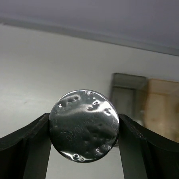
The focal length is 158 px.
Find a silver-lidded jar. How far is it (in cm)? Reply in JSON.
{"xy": [84, 126], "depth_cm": 12.0}
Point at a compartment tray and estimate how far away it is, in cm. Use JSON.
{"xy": [162, 108], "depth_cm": 39.5}
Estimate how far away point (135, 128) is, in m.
0.101
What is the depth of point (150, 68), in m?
0.430
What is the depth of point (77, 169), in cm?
35.2
